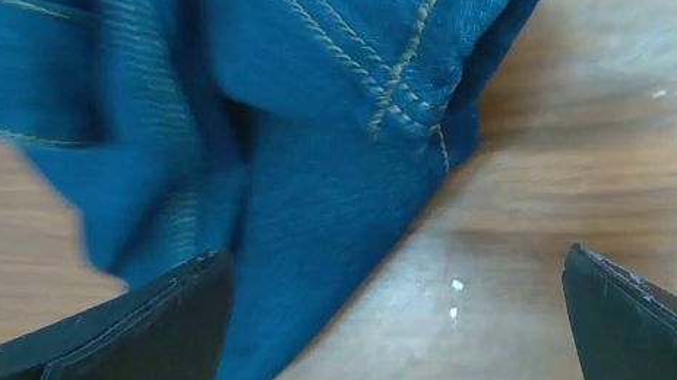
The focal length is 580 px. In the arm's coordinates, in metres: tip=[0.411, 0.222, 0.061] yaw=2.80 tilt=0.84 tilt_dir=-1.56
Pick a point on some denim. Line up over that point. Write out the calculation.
Denim: at (239, 37)
Where the gripper would land: (454, 229)
Gap right in the image ≈ -0.038 m
Gap up in the image ≈ 0.057 m
Image right, in the arm's axes = (cos(yaw), sin(yaw)) = (cos(2.80), sin(2.80)) = (-0.942, 0.335)
Image up, in the arm's axes = (-sin(yaw), cos(yaw)) = (-0.335, -0.942)
Move = gap right × image right + gap up × image up = -0.038 × (-0.942, 0.335) + 0.057 × (-0.335, -0.942) = (0.017, -0.066) m
Target = tip + move = (0.411, 0.222) + (0.017, -0.066) = (0.428, 0.156) m
Distance to move = √(0.017² + (-0.066)²) = 0.068 m
Lined up before the move (within 0.02 m)? 0.068 ≥ 0.02, so no
